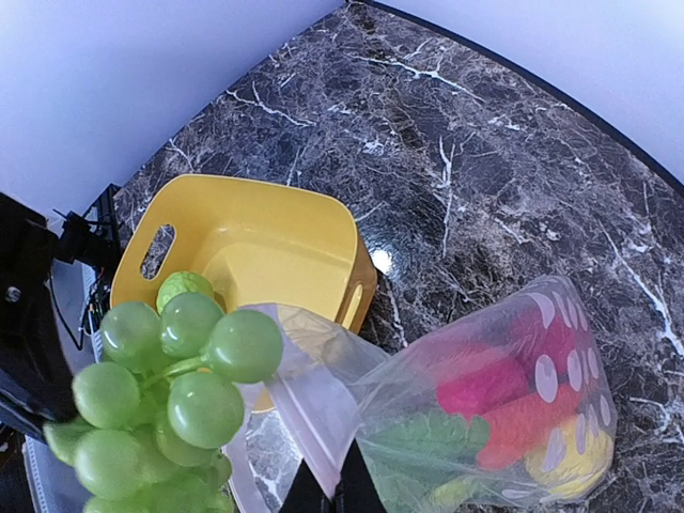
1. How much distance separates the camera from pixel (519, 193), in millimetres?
381
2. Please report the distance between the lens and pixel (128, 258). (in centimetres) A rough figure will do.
43
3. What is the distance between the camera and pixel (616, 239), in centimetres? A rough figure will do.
32
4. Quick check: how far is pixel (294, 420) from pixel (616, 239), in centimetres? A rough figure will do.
40
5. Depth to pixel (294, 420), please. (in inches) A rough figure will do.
3
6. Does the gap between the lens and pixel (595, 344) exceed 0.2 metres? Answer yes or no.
Yes
